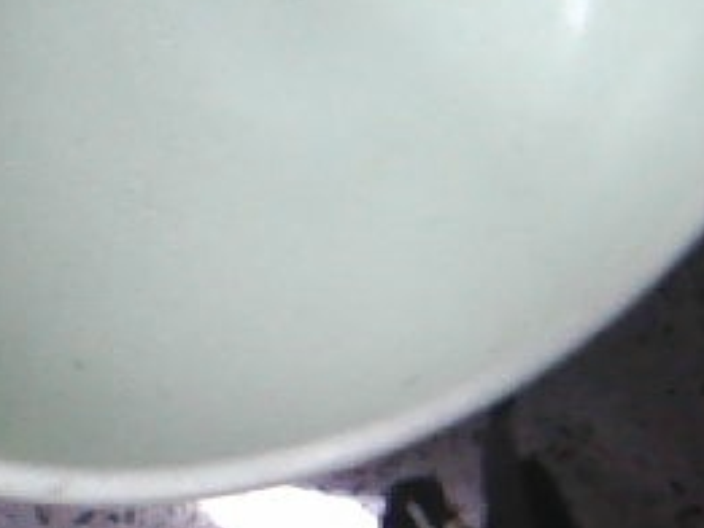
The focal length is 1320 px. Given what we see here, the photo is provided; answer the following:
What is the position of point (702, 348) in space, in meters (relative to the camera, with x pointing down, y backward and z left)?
(0.010, -0.161, -0.043)

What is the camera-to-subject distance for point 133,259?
0.167 m

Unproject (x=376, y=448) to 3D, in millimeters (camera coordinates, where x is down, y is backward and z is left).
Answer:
(15, -110, -2)

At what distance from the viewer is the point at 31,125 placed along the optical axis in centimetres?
17.3

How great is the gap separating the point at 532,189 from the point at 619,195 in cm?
1.6

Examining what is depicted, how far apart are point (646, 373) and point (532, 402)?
0.015 meters

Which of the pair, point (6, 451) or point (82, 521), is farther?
point (82, 521)

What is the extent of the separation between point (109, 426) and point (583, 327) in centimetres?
4.9

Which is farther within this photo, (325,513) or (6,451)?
(325,513)

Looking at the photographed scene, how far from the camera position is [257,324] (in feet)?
0.519

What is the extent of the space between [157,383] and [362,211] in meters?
0.037

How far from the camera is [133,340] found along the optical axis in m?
0.155

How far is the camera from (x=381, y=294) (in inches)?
6.24

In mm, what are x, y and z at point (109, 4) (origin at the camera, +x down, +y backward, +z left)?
(-35, -179, 32)

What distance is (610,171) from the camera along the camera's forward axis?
0.504 feet

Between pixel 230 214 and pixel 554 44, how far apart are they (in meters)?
0.047

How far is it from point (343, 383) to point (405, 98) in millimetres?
46

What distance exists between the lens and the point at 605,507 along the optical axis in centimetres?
16.1

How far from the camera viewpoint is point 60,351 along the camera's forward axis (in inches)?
5.94

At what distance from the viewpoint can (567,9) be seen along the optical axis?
16.8 cm
